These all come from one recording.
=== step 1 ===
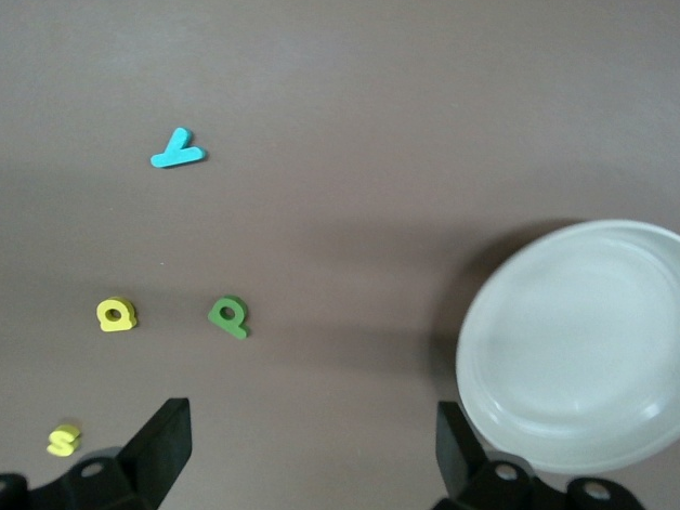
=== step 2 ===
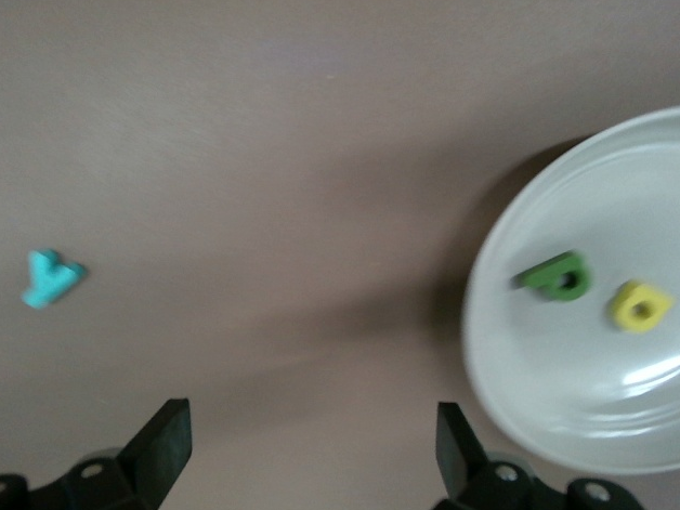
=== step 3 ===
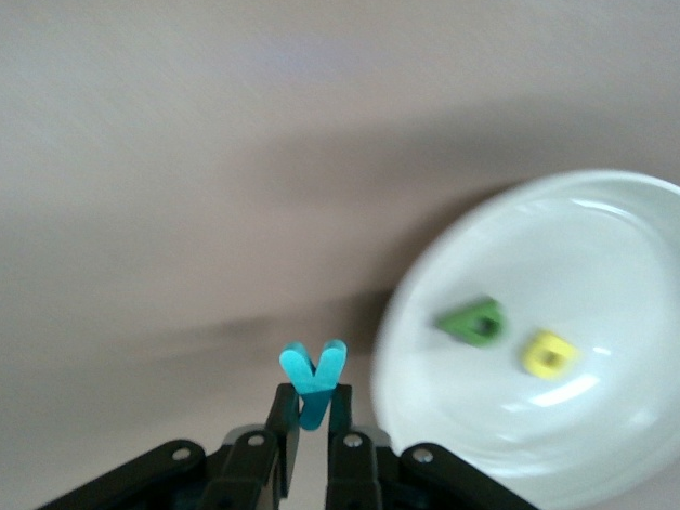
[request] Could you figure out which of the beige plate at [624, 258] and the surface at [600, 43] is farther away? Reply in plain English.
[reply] The beige plate at [624, 258].
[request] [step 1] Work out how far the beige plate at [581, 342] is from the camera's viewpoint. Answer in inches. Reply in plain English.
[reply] About 12.5 inches.
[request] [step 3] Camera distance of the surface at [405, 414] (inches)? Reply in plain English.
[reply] It's roughly 8.9 inches from the lens.
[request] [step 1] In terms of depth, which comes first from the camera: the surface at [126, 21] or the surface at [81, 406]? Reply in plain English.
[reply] The surface at [126, 21] is in front.
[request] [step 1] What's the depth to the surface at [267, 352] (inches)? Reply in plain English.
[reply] Approximately 12.9 inches.
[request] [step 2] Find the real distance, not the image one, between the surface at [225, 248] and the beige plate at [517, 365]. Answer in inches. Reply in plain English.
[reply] ~7.0 inches
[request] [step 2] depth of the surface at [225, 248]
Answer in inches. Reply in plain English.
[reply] Close to 9.1 inches.
